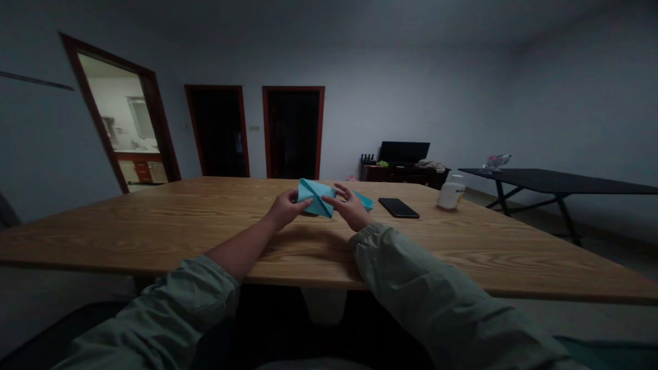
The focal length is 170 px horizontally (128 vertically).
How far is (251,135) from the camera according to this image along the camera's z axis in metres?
2.431

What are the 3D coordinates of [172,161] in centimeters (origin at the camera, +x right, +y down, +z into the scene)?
(-221.3, -44.3, 216.2)

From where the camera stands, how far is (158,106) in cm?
179.1

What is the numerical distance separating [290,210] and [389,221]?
0.310m

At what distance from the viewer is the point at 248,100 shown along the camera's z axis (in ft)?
7.304

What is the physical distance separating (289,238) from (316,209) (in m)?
0.109

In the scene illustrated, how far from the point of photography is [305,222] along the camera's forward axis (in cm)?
45.8

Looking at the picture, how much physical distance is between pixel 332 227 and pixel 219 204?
401 millimetres

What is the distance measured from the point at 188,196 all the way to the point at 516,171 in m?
2.378

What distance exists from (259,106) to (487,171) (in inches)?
111.80

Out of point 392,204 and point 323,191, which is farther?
point 392,204

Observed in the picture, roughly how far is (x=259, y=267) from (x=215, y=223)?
0.717 ft

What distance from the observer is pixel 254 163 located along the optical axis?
262.7 cm

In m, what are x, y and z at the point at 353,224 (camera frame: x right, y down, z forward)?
(0.049, 0.110, 0.370)

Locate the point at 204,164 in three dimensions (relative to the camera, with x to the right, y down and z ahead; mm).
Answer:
(-2077, -455, 2614)

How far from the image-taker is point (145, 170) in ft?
7.262

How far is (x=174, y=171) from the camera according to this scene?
7.382 feet

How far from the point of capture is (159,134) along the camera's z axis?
75.89 inches

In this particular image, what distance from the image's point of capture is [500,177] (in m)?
1.718
